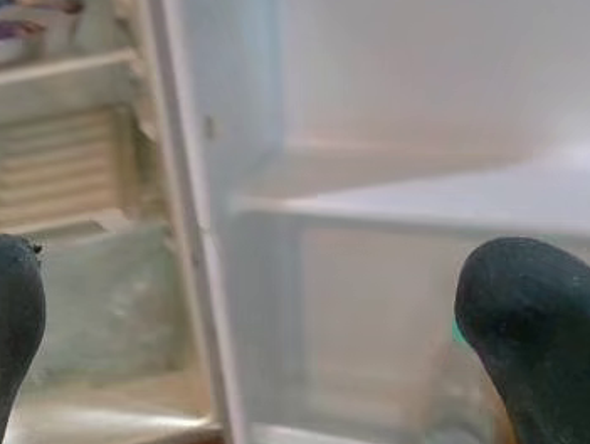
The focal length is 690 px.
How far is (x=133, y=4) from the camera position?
1.746 feet

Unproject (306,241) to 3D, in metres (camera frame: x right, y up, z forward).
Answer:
(0.007, -0.013, 0.473)

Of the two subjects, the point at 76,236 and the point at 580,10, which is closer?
the point at 580,10

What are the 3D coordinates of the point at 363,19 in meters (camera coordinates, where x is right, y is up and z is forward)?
(0.040, 0.121, 0.420)

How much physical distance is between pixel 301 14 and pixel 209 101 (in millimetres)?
82

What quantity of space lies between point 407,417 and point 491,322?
519 mm

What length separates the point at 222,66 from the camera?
396 mm

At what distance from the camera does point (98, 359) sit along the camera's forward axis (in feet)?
2.564

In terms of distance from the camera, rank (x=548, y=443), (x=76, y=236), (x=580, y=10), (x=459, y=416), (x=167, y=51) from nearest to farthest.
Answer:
(x=548, y=443), (x=580, y=10), (x=167, y=51), (x=459, y=416), (x=76, y=236)

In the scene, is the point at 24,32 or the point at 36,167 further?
the point at 36,167

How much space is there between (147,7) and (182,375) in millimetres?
474

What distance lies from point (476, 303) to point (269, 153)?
14.42 inches

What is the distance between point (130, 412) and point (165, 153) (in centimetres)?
36.1

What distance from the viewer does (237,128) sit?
1.394ft

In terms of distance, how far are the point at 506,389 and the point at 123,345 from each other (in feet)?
2.391

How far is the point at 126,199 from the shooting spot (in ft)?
2.261

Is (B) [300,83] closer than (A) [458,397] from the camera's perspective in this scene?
Yes

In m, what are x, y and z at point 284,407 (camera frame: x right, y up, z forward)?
(-0.009, -0.153, 0.570)

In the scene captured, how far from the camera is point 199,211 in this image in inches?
17.28

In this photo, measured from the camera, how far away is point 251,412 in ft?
1.808

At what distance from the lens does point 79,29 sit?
60.0 cm

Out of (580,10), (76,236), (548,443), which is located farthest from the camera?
(76,236)

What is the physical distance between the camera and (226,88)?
40.4 cm
